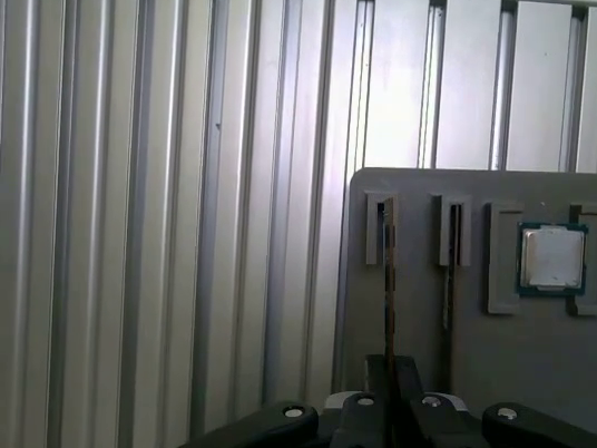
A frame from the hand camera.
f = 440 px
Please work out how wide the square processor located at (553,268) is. Just about 33 mm.
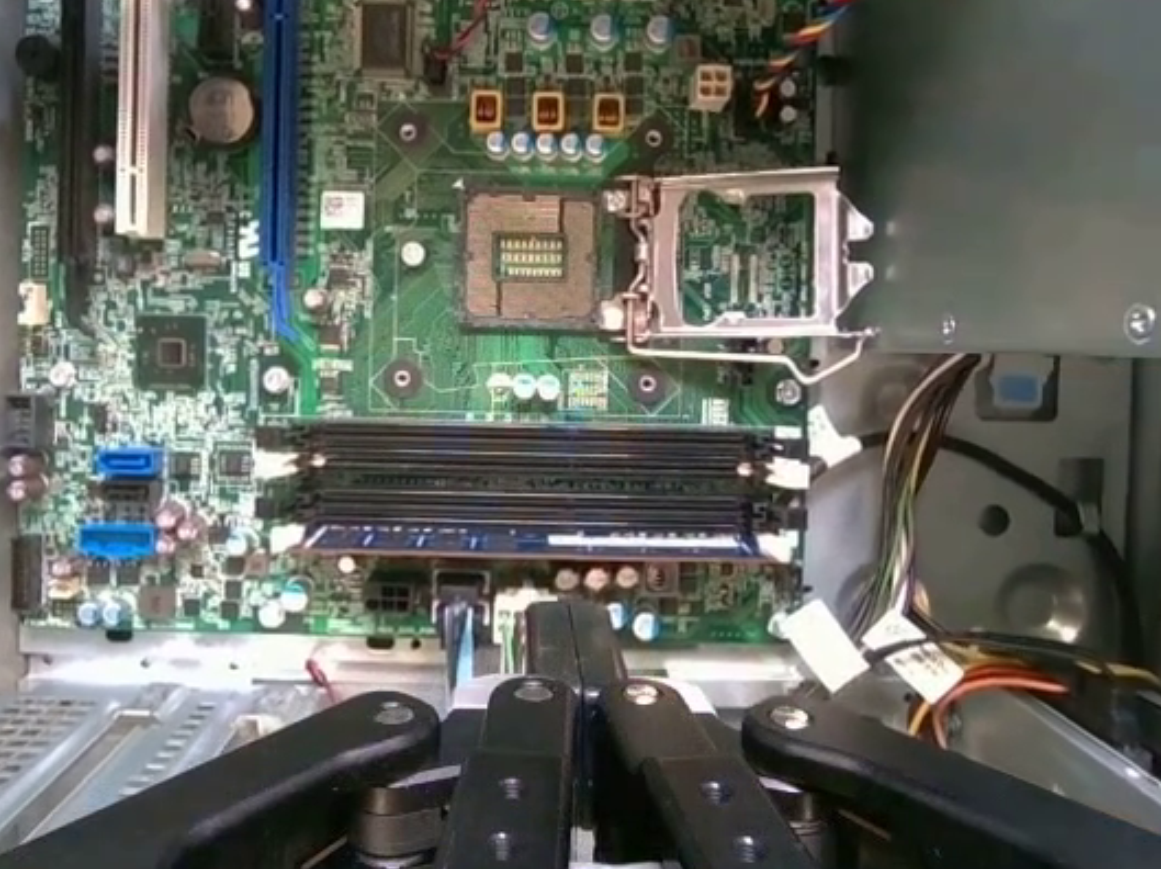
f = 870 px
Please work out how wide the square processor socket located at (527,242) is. Just about 40 mm.
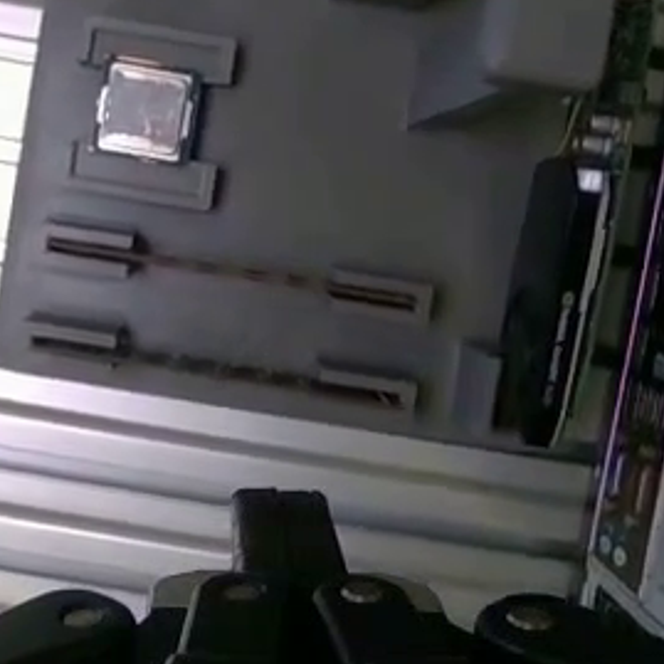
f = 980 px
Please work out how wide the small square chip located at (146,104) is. Just about 34 mm.
